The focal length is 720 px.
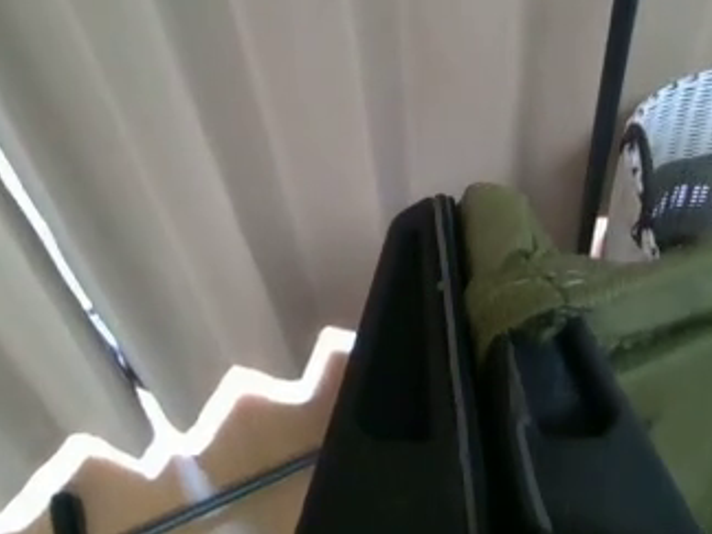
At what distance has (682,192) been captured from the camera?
3.428 feet

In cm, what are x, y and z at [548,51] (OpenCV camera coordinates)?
(25.0, -28.0, 90.8)

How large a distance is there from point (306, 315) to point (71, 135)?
0.451 meters

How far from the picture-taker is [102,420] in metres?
1.069

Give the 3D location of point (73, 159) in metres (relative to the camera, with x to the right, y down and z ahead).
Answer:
(-0.301, -0.116, 0.780)

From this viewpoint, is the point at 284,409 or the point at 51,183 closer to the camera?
the point at 51,183

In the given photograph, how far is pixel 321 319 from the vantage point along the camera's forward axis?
3.671 ft

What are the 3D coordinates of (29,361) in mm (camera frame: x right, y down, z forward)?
(-431, 125, 974)

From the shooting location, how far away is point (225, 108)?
800 mm

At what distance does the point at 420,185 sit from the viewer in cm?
99.5

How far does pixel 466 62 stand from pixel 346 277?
1.190ft

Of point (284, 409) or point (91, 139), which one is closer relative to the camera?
point (91, 139)

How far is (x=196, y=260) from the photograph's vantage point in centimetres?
93.7

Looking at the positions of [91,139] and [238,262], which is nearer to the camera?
[91,139]

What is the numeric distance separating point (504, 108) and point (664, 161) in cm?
25.1

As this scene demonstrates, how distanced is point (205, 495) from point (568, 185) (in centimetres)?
73.0

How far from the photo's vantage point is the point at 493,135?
3.208 ft

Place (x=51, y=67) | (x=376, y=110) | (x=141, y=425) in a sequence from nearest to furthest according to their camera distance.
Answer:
(x=51, y=67)
(x=376, y=110)
(x=141, y=425)

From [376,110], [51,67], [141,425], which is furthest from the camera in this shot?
[141,425]

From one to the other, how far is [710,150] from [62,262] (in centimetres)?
89.0

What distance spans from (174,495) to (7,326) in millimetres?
358

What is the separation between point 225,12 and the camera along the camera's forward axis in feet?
2.397

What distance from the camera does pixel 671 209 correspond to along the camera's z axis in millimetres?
1068
